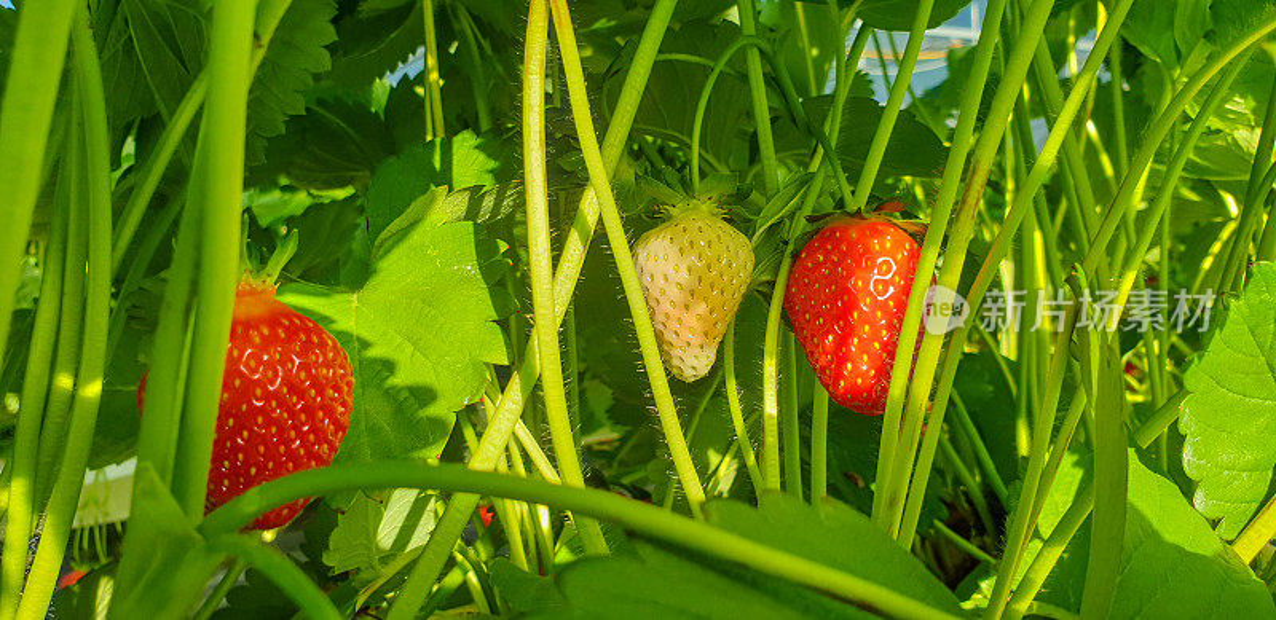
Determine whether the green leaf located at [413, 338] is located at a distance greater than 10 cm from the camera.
yes
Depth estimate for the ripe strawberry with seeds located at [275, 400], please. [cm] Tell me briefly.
The ripe strawberry with seeds located at [275, 400] is at a depth of 21.3 cm.
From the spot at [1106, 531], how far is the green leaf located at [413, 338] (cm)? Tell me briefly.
From the spot at [1106, 531] to the green leaf located at [413, 338] it is 12.1 cm.
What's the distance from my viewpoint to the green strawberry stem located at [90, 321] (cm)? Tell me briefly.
The depth of the green strawberry stem located at [90, 321] is 16.8 cm.
